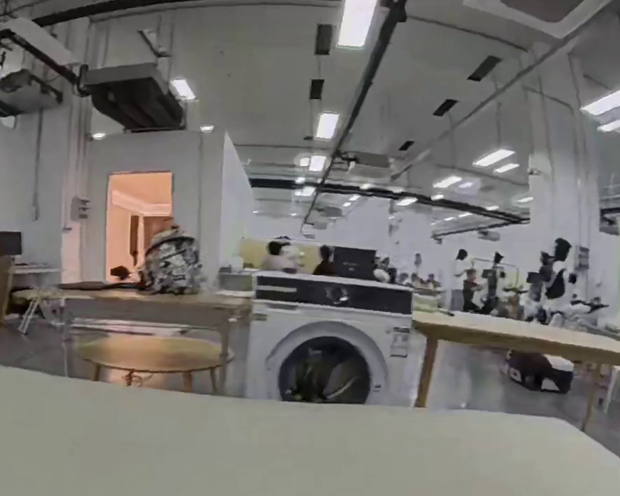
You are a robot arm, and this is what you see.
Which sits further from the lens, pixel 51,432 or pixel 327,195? Pixel 327,195
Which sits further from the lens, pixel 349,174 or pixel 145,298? Pixel 349,174
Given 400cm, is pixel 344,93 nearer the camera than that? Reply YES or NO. NO
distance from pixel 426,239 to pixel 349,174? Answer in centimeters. 216cm
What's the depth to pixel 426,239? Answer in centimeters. 843cm
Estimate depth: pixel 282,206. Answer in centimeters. 882cm
